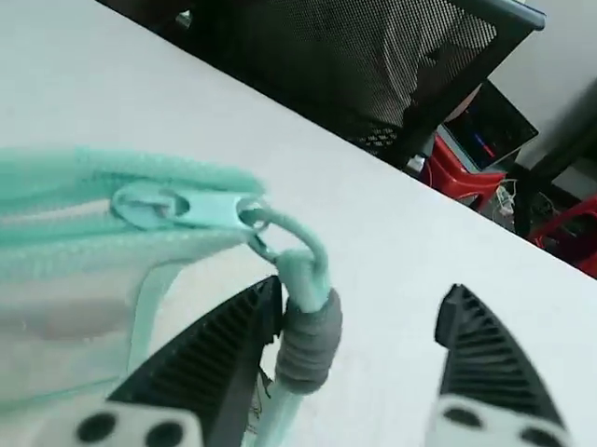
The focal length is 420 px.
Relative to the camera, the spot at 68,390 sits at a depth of 24.4 centimetres.
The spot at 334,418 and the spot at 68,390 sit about 16.8 centimetres from each other.
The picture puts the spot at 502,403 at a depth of 8.1 centimetres.
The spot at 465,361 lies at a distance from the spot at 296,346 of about 5.2 centimetres.
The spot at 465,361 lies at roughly 9.4 centimetres from the camera.
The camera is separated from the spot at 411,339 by 36.1 centimetres.
